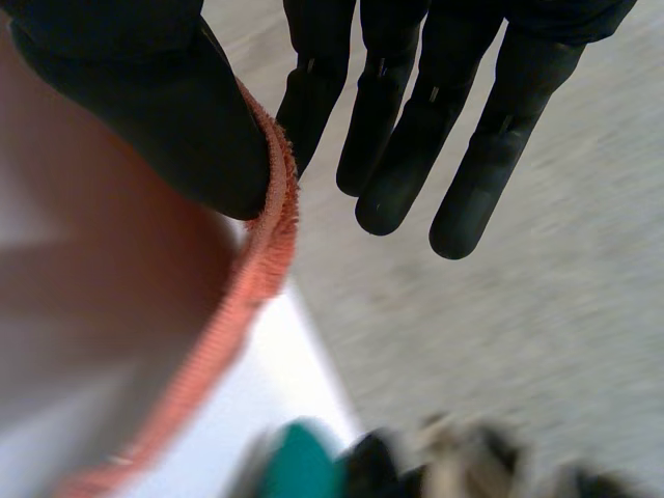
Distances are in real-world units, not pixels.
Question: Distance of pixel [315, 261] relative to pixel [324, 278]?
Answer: Close to 0.026 m.

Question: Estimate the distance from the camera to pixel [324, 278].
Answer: Looks like 0.574 m.

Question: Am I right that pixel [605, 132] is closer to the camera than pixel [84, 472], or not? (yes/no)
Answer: No

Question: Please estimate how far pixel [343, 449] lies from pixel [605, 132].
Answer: Roughly 0.501 m in a straight line.

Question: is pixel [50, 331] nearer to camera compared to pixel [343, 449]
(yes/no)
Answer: Yes

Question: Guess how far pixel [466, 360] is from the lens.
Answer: Approximately 0.546 m.

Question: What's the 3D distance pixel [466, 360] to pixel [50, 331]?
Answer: approx 0.487 m

